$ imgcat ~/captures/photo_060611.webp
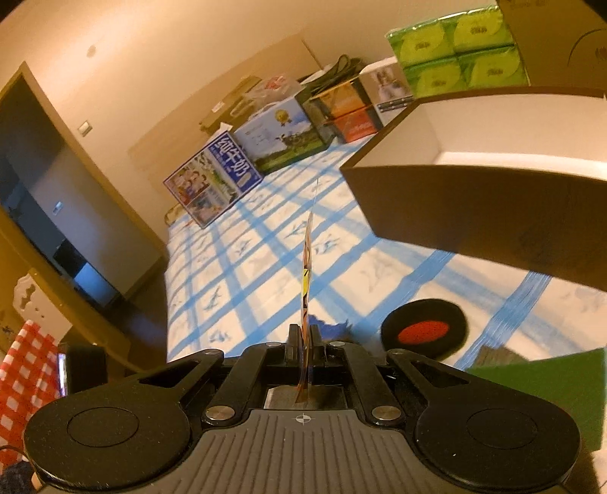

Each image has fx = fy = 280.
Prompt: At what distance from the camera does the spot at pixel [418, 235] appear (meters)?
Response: about 0.33 meters

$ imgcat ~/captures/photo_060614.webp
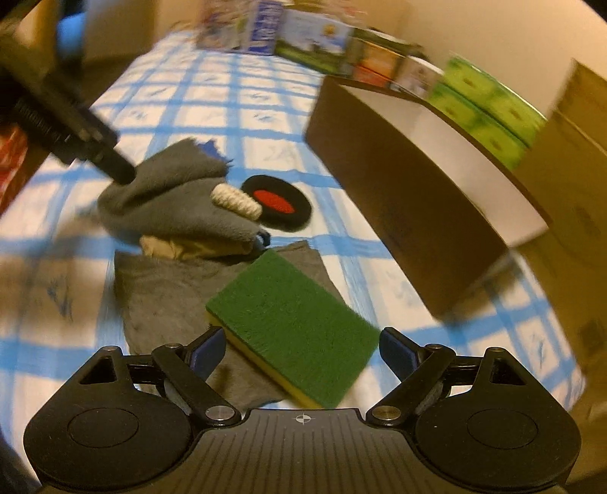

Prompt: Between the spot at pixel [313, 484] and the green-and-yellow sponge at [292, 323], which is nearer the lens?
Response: the spot at pixel [313, 484]

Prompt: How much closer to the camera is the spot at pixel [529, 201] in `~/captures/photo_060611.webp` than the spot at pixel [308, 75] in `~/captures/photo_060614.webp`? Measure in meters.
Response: 0.57 meters

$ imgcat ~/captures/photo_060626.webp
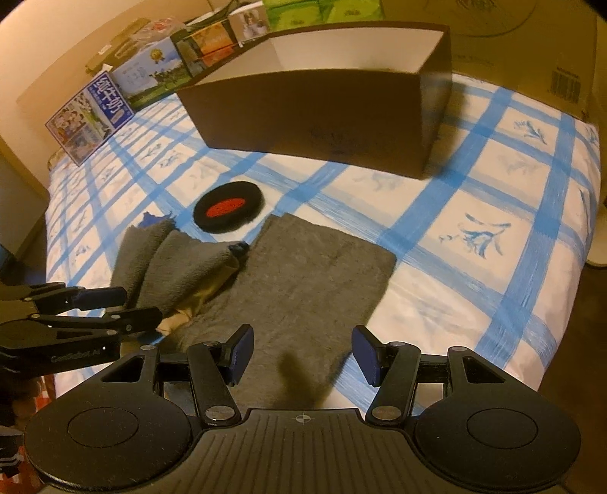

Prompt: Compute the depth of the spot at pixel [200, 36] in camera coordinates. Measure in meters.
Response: about 0.60 meters

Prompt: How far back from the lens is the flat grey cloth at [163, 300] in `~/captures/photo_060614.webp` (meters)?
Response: about 0.21 meters

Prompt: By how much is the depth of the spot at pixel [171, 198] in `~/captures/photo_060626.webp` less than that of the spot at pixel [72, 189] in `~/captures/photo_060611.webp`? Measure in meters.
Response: 1.78 meters

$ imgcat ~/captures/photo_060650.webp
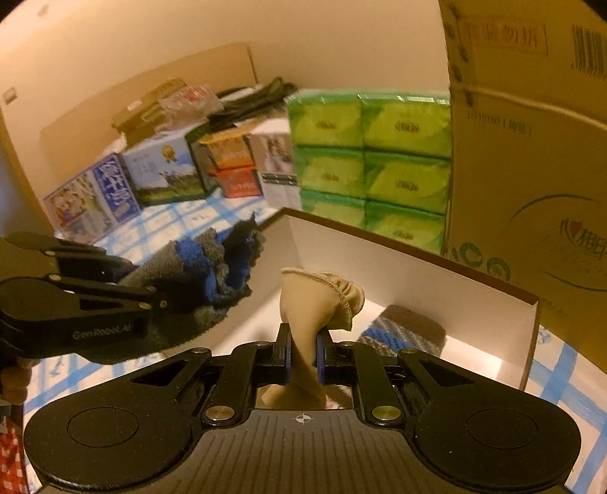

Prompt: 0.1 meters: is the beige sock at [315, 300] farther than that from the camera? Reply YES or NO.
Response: YES

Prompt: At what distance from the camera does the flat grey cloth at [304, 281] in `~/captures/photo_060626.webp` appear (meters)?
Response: about 0.23 meters

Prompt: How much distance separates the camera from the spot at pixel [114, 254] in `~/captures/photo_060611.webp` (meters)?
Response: about 2.57 meters

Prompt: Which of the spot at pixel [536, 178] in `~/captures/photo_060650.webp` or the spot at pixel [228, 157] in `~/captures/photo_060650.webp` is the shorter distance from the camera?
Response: the spot at pixel [536, 178] in `~/captures/photo_060650.webp`

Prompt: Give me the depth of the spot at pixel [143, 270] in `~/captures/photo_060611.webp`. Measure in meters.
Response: about 2.75 meters

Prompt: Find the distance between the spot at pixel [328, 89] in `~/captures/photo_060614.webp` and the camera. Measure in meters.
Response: about 0.35 meters

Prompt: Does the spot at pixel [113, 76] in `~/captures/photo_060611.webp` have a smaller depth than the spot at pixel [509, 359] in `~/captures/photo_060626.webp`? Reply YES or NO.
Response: NO

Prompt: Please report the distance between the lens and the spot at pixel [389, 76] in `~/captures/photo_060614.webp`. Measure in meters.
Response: about 0.68 meters

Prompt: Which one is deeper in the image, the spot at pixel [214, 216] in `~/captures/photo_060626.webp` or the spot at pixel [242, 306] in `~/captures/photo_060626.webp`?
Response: the spot at pixel [214, 216] in `~/captures/photo_060626.webp`

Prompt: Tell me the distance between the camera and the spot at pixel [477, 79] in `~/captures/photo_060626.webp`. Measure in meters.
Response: about 0.35 meters

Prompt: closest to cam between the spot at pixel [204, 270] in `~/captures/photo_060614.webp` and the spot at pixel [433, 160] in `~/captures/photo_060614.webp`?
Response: the spot at pixel [204, 270] in `~/captures/photo_060614.webp`

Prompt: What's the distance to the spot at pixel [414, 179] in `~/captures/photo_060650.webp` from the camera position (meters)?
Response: about 0.37 meters

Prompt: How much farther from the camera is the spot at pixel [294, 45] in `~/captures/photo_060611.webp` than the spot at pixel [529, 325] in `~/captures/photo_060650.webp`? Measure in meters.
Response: 1.28 meters

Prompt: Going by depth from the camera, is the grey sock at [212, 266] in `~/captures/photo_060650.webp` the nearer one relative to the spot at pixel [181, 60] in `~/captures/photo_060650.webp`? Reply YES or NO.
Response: YES

